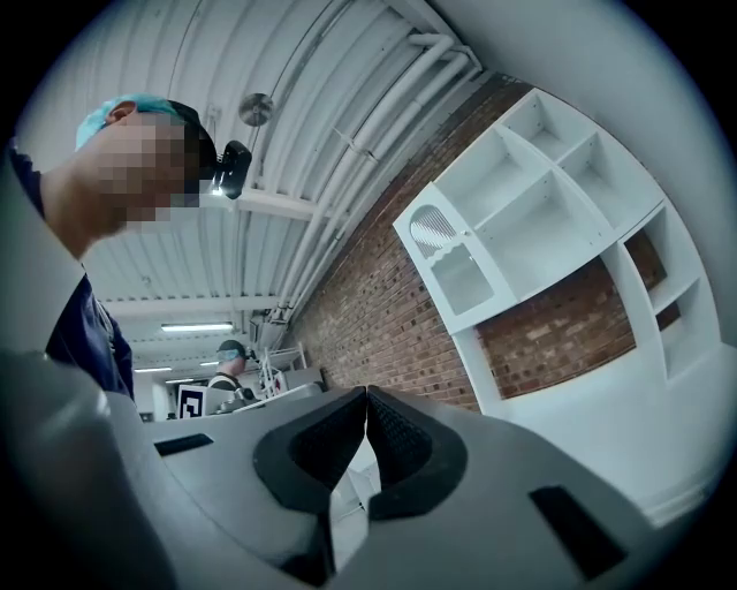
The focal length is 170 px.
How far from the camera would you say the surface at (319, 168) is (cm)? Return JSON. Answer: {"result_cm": 133}
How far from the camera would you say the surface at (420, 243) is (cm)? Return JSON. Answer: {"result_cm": 79}
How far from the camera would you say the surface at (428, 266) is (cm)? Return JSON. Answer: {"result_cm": 76}
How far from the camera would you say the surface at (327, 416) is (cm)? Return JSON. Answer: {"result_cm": 7}
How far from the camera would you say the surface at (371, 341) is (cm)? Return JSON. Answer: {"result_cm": 156}
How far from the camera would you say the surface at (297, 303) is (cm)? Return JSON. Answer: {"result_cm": 255}
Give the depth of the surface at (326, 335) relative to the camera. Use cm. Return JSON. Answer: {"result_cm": 222}
